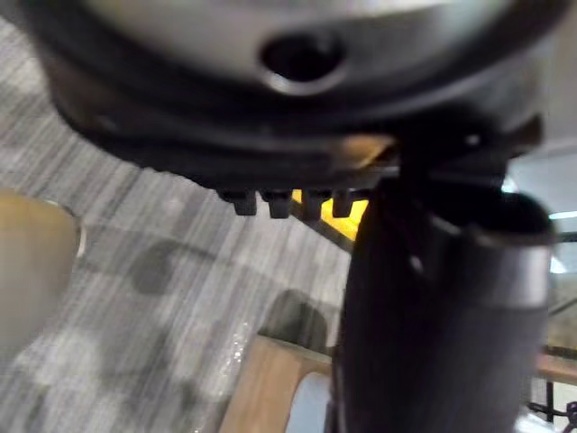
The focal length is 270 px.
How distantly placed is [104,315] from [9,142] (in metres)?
0.365

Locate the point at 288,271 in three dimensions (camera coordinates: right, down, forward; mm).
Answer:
(-40, 118, 823)

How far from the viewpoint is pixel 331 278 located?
0.934 m

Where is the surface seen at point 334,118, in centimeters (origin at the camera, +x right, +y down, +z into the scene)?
(0.6, -2.0, 4.8)

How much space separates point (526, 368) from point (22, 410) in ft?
2.486

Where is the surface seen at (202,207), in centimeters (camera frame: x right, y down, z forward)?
(-24.6, -6.1, 67.2)

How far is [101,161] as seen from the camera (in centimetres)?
55.6

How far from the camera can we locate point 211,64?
0.142ft

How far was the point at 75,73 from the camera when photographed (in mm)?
43

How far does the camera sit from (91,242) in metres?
0.543

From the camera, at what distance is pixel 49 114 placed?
0.511 meters

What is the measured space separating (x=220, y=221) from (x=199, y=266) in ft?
0.406

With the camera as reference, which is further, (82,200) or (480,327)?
(82,200)

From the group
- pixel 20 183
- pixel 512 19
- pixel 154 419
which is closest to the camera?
pixel 512 19

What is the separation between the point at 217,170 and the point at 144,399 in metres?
0.725

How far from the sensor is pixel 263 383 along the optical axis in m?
0.613

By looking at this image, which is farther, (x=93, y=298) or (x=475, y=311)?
(x=93, y=298)

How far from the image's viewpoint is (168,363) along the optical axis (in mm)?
618

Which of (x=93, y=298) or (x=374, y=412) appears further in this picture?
(x=93, y=298)

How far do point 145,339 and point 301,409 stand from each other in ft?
1.205

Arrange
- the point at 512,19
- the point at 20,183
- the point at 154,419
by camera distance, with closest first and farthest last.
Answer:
the point at 512,19
the point at 20,183
the point at 154,419

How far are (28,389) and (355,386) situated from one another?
0.708 m

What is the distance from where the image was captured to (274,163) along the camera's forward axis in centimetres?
5.9
